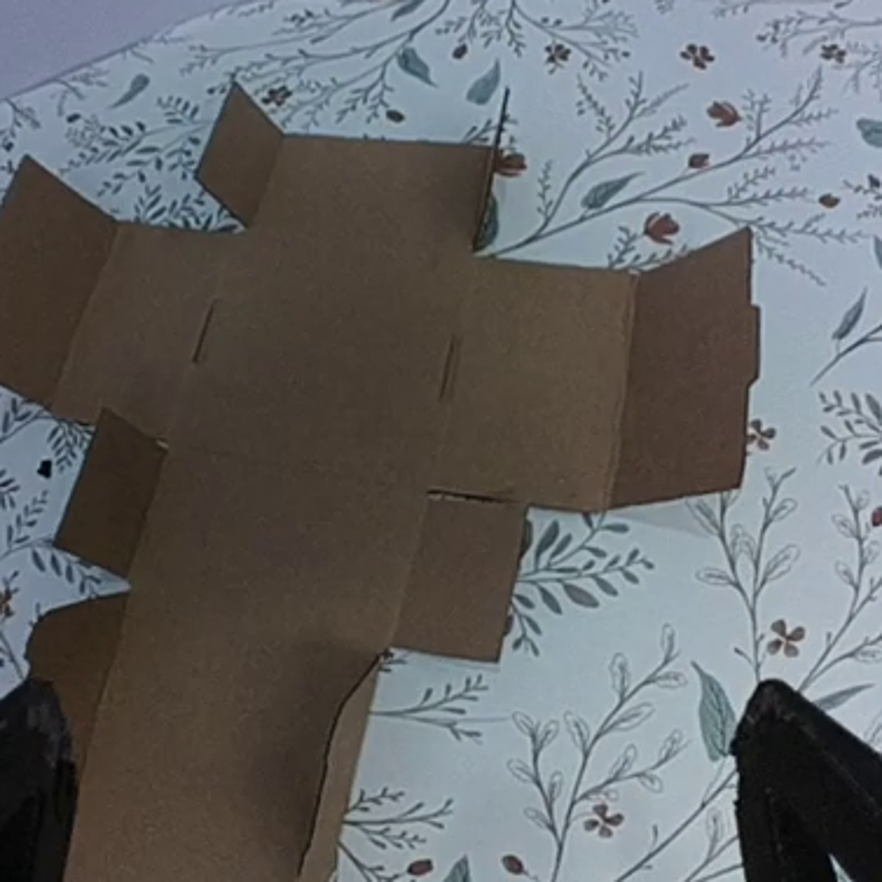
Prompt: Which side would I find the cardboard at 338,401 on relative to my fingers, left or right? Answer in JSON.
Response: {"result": "left"}

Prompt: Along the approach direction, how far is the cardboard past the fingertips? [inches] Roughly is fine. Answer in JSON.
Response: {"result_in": 8}

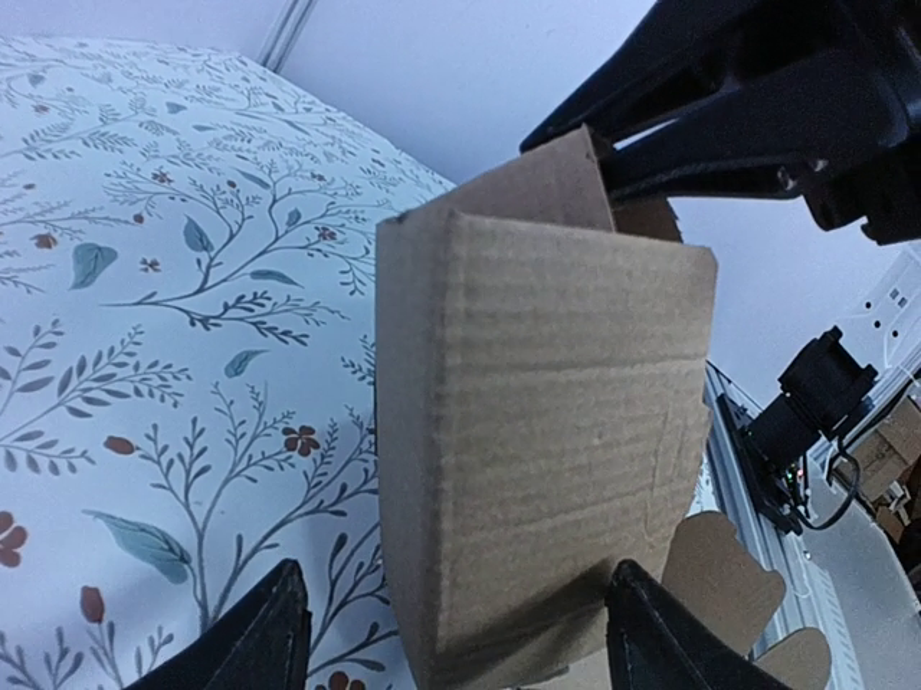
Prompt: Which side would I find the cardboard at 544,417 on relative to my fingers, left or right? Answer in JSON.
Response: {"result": "right"}

